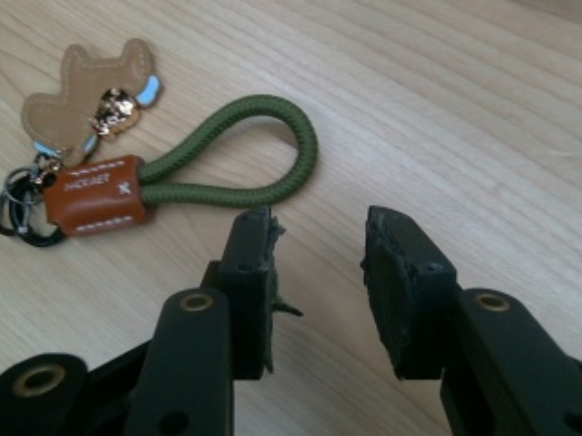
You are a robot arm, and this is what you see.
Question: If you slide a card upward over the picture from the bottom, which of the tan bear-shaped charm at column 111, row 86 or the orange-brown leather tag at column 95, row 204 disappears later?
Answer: The tan bear-shaped charm.

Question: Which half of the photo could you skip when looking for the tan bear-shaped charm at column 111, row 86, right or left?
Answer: Right.

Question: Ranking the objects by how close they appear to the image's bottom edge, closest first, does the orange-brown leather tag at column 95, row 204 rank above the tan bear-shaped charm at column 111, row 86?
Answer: Yes.

